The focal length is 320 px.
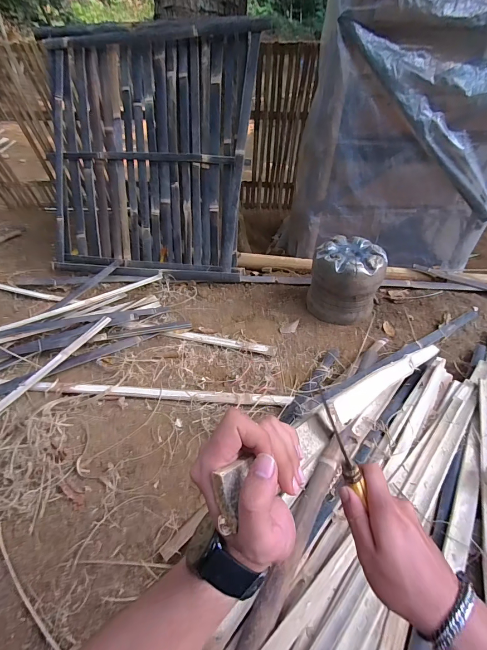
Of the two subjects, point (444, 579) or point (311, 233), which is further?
point (311, 233)

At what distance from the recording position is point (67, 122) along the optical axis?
133.9 centimetres

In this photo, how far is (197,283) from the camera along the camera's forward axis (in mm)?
1372

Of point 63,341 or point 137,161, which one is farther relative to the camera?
point 137,161

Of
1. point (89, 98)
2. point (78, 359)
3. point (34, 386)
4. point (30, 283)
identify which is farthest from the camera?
point (30, 283)

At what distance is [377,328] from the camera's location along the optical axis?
3.797 feet

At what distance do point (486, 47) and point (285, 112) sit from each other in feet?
2.884

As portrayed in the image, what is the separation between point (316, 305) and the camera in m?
1.174

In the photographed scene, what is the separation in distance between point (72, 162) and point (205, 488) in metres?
1.552

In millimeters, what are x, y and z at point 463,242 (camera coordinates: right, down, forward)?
(1023, -384, 1490)

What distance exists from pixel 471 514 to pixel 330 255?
77.0cm

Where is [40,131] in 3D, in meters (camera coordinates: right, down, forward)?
(-1.090, -1.039, 1.728)

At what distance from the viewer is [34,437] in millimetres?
777

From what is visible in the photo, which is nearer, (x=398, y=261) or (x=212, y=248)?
(x=212, y=248)

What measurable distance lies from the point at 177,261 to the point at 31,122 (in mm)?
1165

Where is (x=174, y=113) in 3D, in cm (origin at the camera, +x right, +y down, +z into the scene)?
(-27.0, -82.8, 125.8)

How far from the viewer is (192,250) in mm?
1411

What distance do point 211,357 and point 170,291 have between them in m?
0.403

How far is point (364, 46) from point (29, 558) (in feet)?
5.407

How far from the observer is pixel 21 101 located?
1610mm

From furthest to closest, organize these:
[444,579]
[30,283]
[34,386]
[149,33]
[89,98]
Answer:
[30,283], [89,98], [149,33], [34,386], [444,579]

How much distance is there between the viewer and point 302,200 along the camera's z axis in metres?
1.501

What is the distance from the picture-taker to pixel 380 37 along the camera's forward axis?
102.1 centimetres
